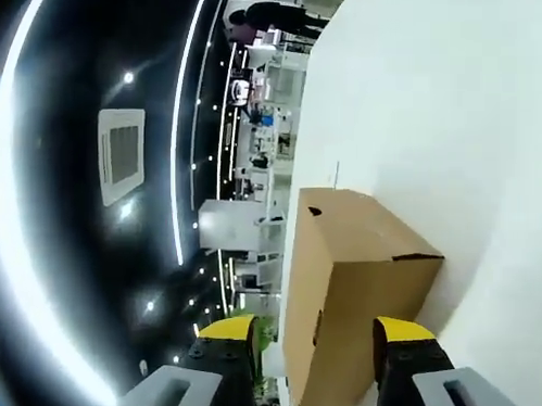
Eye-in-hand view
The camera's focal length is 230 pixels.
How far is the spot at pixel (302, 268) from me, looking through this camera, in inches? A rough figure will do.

9 inches

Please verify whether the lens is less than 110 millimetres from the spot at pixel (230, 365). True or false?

true

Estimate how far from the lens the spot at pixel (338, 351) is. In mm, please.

156 millimetres

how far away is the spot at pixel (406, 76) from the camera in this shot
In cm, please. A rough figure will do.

19 centimetres

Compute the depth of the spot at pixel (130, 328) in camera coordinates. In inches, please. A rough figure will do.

98 inches

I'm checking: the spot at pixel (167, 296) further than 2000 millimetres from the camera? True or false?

true

